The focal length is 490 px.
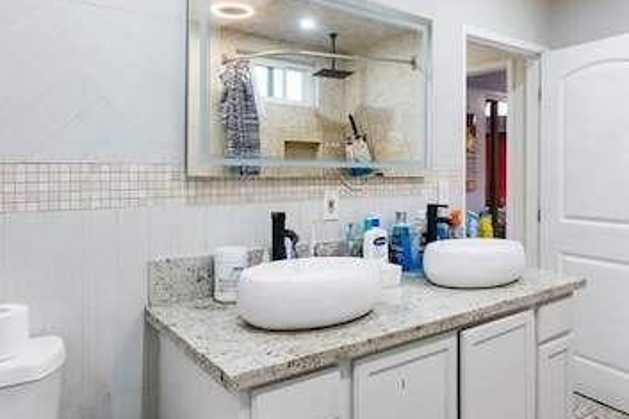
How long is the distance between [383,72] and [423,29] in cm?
32

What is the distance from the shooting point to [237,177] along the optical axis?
5.43 feet

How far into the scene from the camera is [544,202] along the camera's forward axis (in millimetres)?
2757

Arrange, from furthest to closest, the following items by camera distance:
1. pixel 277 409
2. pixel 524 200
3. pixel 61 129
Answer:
pixel 524 200 → pixel 61 129 → pixel 277 409

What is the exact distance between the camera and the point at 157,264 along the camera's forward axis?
1522 millimetres

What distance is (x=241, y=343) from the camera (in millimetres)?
1214

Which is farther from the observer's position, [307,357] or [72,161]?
[72,161]

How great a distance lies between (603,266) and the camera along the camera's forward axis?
250 centimetres

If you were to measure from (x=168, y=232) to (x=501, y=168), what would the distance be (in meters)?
4.17

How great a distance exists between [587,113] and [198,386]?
7.69ft

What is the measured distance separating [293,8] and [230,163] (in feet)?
2.06

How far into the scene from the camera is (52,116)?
4.38ft

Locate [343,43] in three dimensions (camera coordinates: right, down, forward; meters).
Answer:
(0.11, -0.66, 1.88)

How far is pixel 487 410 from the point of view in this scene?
157cm

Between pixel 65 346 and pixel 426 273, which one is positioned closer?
pixel 65 346

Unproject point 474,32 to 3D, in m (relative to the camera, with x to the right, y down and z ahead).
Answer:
(0.81, -0.90, 2.38)

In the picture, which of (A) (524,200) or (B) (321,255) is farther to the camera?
(A) (524,200)

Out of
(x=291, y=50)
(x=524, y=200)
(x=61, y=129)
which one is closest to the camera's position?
(x=61, y=129)

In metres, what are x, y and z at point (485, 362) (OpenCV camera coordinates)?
(0.54, 0.47, 1.55)

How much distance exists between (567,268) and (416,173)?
46.3 inches

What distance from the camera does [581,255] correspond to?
2.59m

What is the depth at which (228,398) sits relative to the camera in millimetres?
1103

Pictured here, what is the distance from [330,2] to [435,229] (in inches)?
39.7
